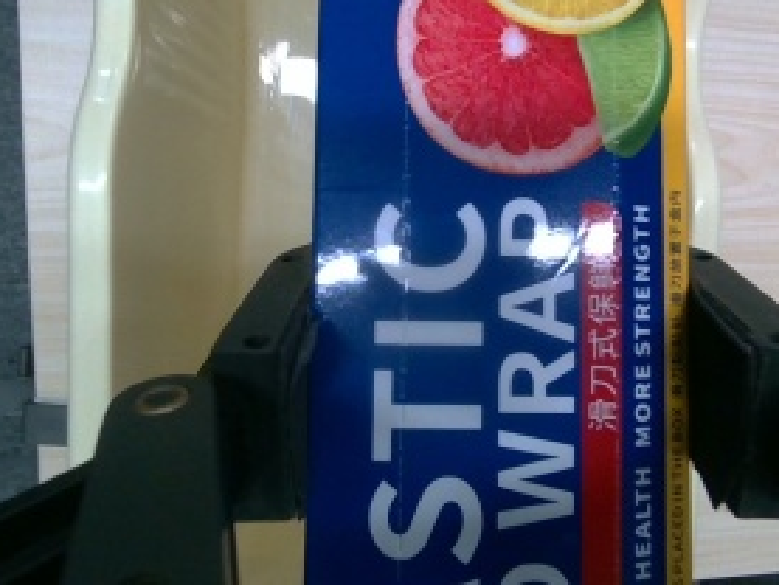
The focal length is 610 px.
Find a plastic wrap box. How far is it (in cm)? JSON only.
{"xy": [496, 277], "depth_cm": 8.3}
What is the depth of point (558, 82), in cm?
8.5
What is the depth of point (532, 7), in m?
0.086
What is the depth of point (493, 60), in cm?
8.5
